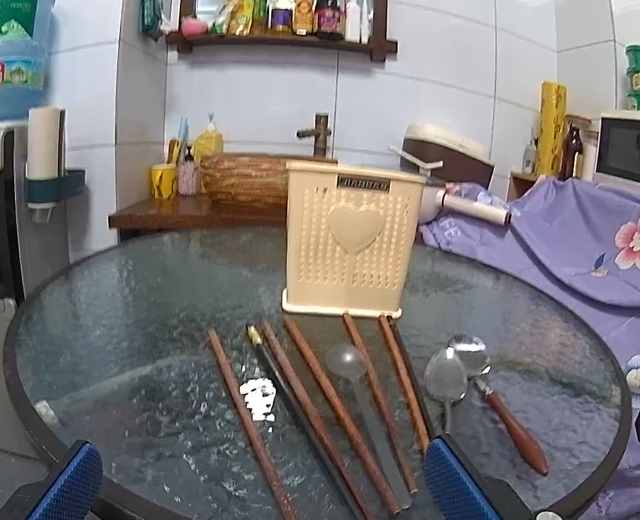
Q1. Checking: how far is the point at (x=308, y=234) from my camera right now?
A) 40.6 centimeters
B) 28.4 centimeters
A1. A)

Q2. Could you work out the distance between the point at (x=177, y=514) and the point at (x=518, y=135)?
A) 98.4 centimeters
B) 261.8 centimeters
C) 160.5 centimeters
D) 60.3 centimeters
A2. C)

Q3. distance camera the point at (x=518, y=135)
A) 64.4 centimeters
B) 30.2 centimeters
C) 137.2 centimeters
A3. C)

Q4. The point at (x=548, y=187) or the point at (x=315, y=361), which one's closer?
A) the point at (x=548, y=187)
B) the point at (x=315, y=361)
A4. B)

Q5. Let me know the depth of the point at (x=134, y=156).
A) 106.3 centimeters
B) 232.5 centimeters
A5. A)

